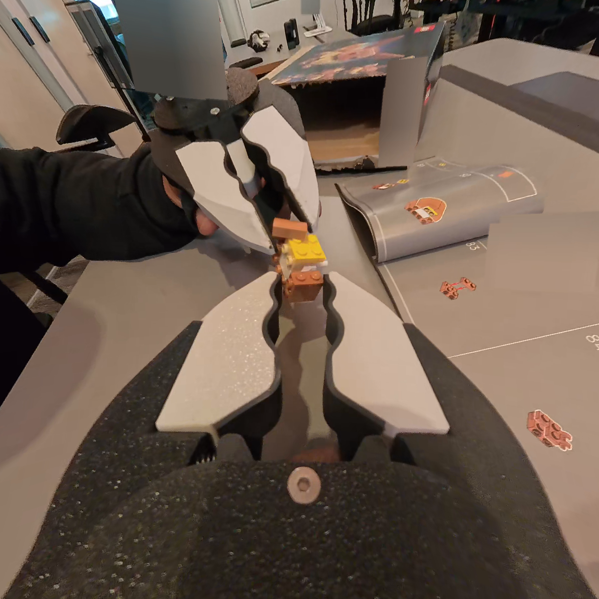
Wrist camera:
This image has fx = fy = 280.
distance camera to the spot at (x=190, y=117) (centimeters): 17.3
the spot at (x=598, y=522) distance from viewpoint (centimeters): 11.5
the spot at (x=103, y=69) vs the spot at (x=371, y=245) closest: spot at (x=371, y=245)
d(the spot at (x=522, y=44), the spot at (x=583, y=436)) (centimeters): 74.3
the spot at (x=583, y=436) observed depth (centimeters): 13.3
